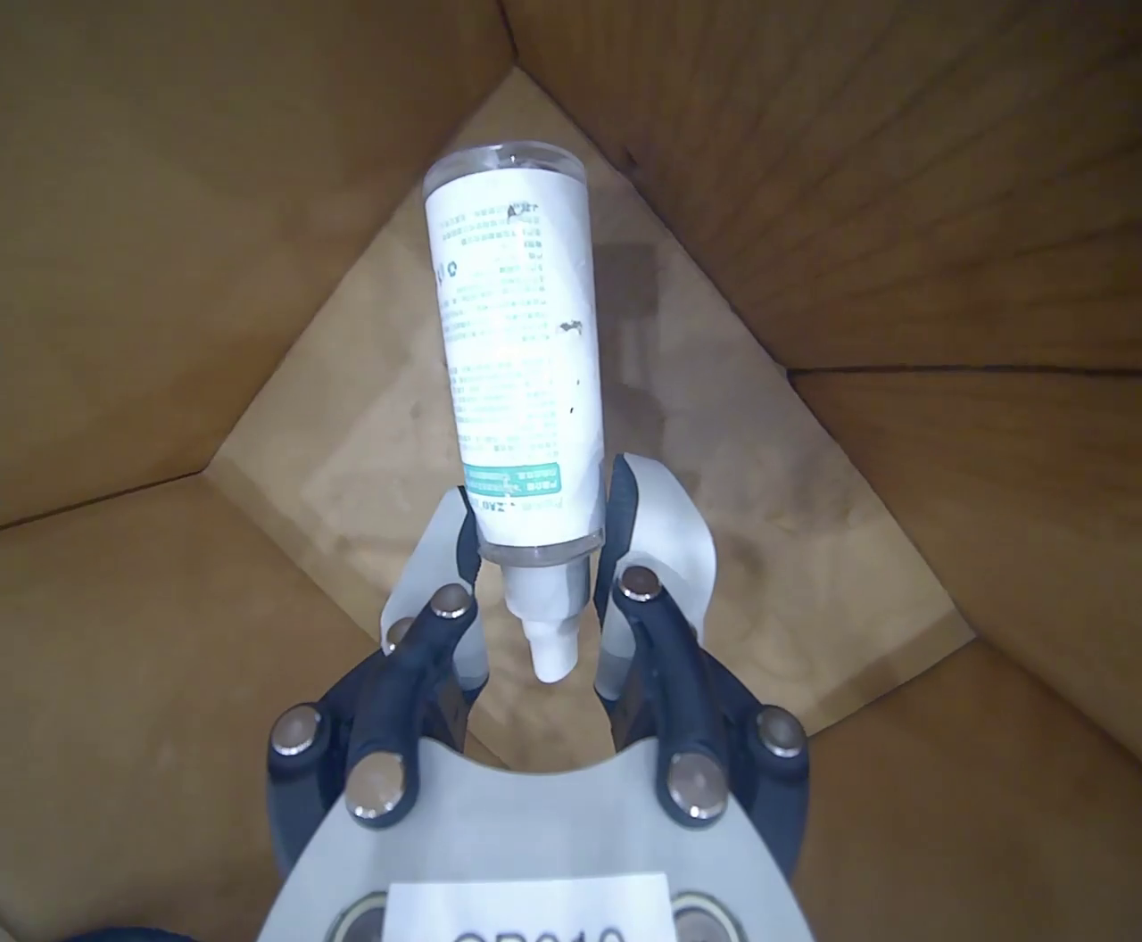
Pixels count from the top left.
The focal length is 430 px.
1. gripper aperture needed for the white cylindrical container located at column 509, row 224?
Probably around 3.4 cm.
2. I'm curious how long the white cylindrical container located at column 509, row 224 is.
Somewhere around 13.6 cm.
